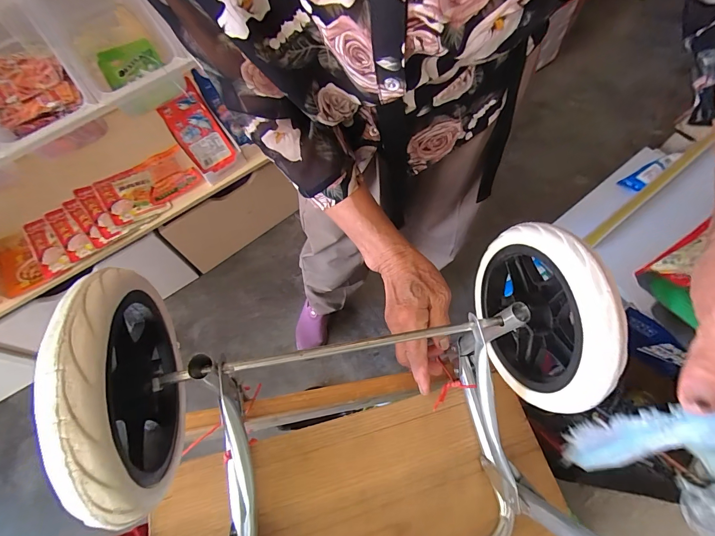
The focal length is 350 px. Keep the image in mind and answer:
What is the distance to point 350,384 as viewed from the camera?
36.9cm

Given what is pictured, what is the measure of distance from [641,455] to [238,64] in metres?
0.42

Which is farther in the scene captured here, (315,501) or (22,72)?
(22,72)

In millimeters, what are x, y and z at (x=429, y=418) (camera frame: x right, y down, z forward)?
(71, 148, 345)

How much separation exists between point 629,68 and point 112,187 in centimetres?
219.6

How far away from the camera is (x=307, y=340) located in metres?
1.05

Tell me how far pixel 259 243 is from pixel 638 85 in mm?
1830

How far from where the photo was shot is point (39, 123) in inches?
27.84

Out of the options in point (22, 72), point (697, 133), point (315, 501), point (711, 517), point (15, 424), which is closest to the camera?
point (711, 517)

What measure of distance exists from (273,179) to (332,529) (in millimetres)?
932

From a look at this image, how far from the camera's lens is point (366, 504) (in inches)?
11.99

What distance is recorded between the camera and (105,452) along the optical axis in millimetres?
163

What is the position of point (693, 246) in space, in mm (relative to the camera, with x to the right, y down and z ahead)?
(585, -37, 609)

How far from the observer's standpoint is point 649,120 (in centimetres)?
148.8

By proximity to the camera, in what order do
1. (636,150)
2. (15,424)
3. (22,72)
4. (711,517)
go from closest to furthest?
(711,517) < (22,72) < (15,424) < (636,150)

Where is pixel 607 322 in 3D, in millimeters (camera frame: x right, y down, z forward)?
(157, 34, 220)

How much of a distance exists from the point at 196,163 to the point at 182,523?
0.88 metres

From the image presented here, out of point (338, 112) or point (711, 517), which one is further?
point (338, 112)

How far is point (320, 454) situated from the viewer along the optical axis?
32.2cm

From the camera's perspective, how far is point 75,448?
15.3 cm

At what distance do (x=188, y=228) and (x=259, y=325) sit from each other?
1.210 feet

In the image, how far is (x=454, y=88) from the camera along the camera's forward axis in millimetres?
368

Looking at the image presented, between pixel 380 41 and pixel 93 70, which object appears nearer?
pixel 380 41
